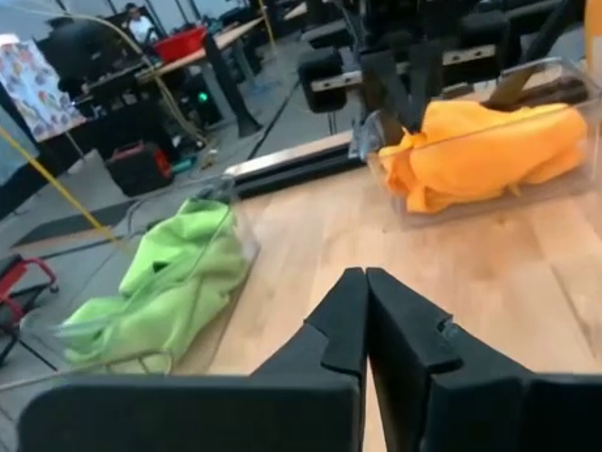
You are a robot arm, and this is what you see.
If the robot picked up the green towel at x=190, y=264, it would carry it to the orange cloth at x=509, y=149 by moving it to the right in the frame.
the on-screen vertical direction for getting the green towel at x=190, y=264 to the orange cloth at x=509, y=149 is up
